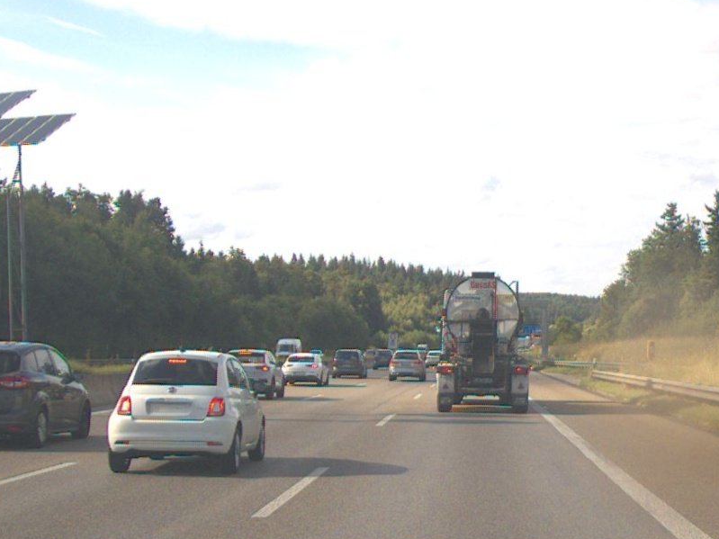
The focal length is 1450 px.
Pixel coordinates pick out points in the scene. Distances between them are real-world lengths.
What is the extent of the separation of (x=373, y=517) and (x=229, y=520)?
1.33m

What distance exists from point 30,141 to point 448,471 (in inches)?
841

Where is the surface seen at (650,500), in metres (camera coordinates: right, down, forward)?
(3.06, 2.32, 15.04)

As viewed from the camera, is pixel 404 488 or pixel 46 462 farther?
pixel 46 462

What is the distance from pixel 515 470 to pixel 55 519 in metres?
7.49

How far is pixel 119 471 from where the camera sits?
17497 mm

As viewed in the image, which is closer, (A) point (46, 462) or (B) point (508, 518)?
(B) point (508, 518)

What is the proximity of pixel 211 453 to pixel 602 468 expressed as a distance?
5521 millimetres

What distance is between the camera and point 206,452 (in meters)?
17.5

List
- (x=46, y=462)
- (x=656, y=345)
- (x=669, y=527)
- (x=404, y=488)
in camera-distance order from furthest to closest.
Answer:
(x=656, y=345), (x=46, y=462), (x=404, y=488), (x=669, y=527)

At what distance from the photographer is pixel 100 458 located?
70.5 ft

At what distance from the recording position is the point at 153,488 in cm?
1726

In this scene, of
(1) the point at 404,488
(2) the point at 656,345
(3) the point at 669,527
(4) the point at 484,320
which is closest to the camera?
(3) the point at 669,527

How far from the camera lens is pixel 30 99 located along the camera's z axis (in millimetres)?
34648

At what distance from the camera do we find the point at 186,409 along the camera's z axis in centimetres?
1751

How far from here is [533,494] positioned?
52.1 ft

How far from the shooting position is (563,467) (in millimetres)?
19722

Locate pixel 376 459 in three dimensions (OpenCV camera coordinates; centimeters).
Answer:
(25, 265, 2129)

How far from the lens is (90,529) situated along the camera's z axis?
1283cm

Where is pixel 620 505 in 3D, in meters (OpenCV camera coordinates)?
(2.68, 2.31, 14.69)

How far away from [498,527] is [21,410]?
11041mm

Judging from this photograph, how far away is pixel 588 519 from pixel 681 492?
3.09 m

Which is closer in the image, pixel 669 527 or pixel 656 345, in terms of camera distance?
pixel 669 527
